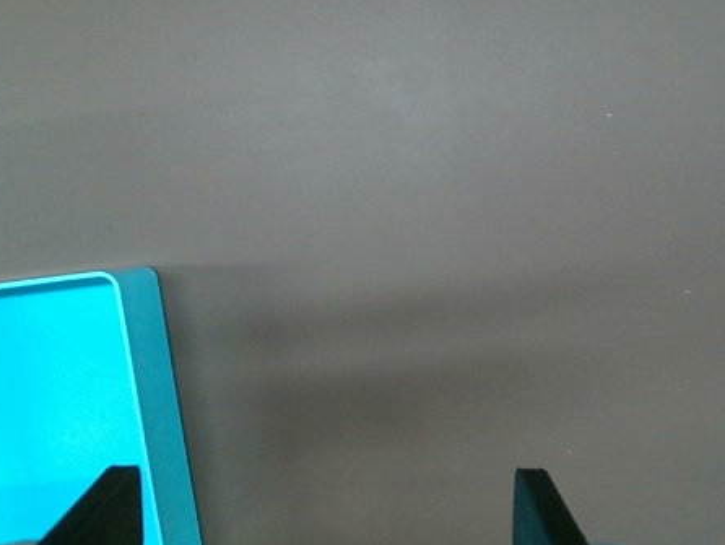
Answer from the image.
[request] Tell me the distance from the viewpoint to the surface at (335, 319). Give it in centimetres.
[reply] Maybe 58.3 centimetres.
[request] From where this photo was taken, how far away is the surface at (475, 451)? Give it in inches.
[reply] Approximately 23.4 inches.
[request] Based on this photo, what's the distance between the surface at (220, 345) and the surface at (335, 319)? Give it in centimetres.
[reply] About 11.1 centimetres, straight-line.
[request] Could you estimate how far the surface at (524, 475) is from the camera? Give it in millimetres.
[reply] The depth is 145 millimetres.
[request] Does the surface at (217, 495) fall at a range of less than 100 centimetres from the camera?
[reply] yep
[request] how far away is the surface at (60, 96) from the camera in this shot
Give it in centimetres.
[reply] 56.4 centimetres from the camera.
